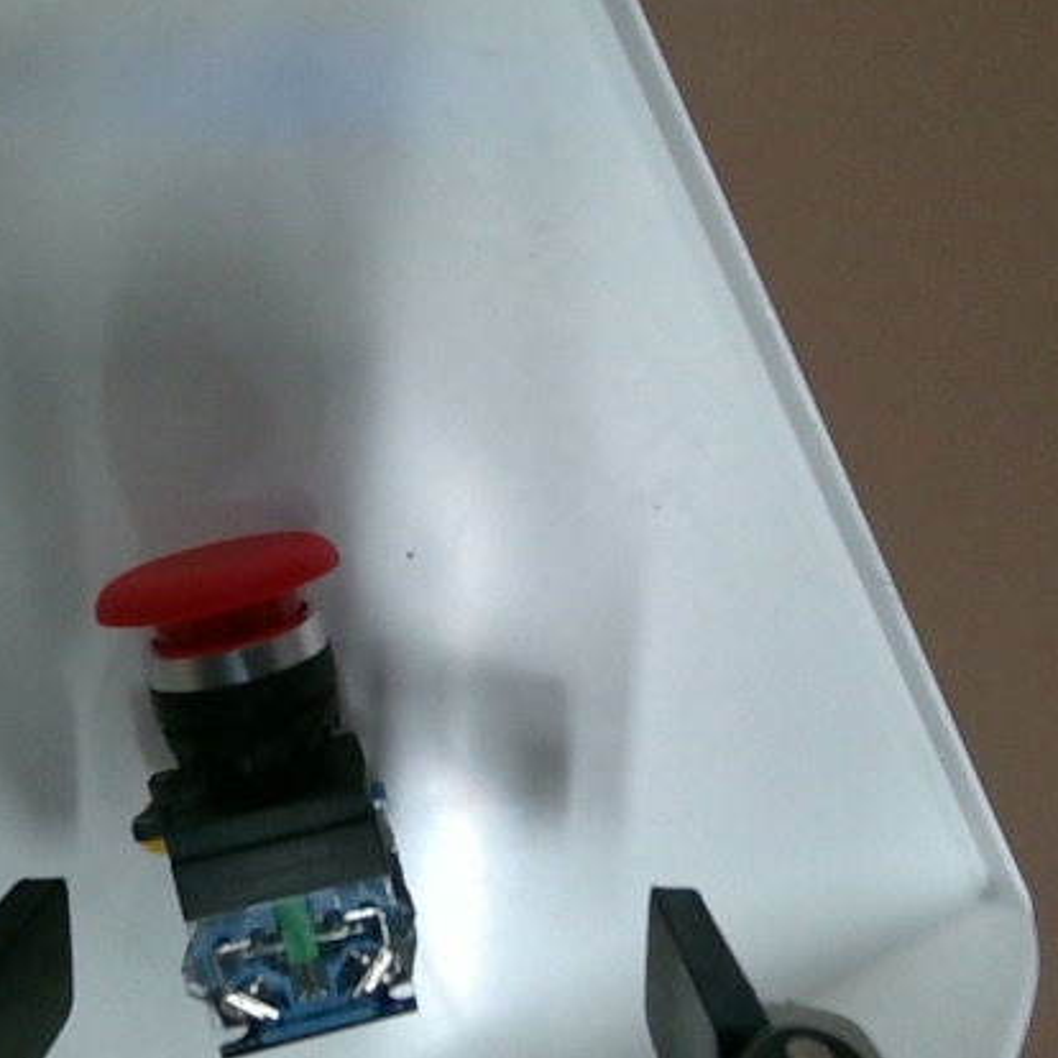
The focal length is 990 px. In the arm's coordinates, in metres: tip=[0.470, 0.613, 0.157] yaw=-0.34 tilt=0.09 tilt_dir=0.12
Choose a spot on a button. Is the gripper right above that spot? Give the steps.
Button: at (244, 755)
Going straight down, the gripper lands at: (368, 910)
Offset right in the picture ≈ -0.019 m
Offset up in the picture ≈ 0.028 m
Picture right, in the arm's axes = (cos(yaw), sin(yaw)) = (cos(-0.34), sin(-0.34)) = (0.943, -0.333)
Picture up, in the arm's axes = (-sin(yaw), cos(yaw)) = (0.333, 0.943)
Move = offset right × picture right + offset up × picture up = -0.019 × (0.943, -0.333) + 0.028 × (0.333, 0.943) = (-0.009, 0.033) m
Goal = tip + move = (0.470, 0.613) + (-0.009, 0.033) = (0.461, 0.646) m
Length of the move = √((-0.009)² + 0.033²) = 0.034 m
Lined up (within 0.02 m)? 0.034 ≥ 0.02, so no
